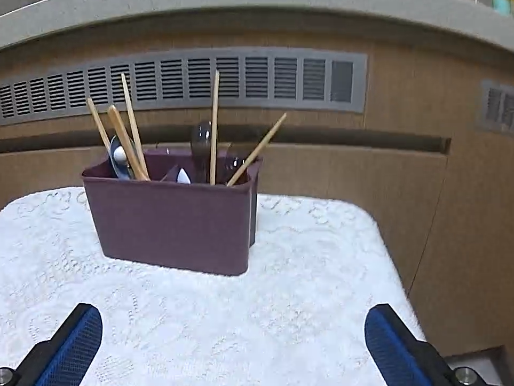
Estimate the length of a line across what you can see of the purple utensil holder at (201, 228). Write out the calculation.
True size ~ 13.3 cm
Edge pixels: (161, 265), (175, 149)
Size in pixels = sqrt((175 - 161)**2 + (265 - 149)**2) = 117 px
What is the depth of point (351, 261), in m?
0.354
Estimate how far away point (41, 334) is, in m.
0.259
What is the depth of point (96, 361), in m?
0.240
